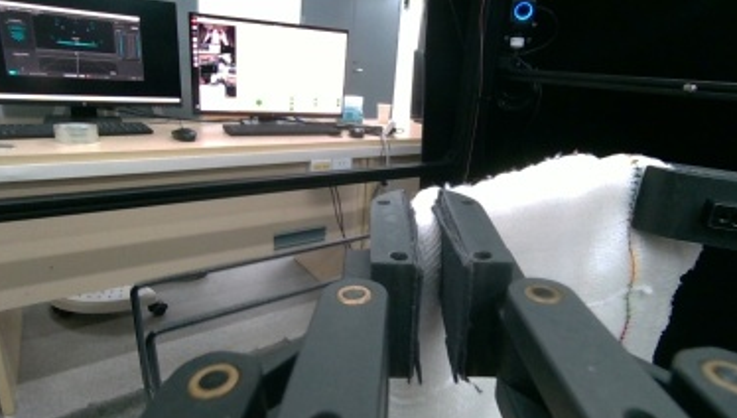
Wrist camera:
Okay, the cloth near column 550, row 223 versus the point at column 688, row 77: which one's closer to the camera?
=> The cloth near column 550, row 223
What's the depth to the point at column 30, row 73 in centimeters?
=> 132 cm
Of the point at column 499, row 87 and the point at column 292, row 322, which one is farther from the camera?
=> The point at column 292, row 322
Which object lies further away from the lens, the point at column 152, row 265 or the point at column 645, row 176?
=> The point at column 152, row 265
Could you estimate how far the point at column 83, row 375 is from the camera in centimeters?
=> 138 cm
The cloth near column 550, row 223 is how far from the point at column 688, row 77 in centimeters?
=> 120 cm
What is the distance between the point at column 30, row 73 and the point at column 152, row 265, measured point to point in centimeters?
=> 70 cm
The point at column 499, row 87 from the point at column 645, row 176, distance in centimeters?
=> 138 cm
